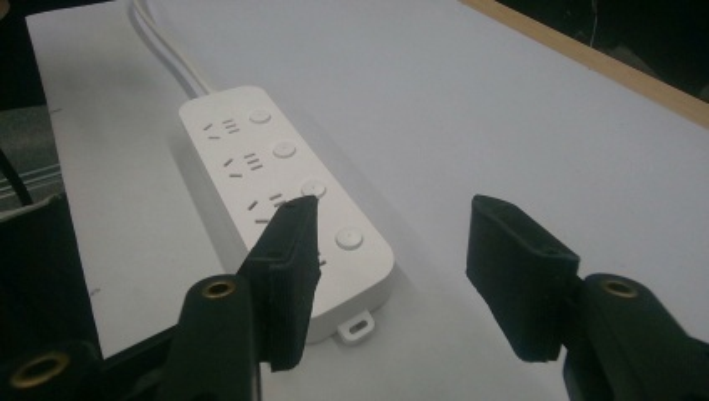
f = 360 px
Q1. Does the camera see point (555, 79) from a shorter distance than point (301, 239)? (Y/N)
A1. N

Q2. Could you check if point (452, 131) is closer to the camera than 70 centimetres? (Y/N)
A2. Y

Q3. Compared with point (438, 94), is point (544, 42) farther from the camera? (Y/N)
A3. Y

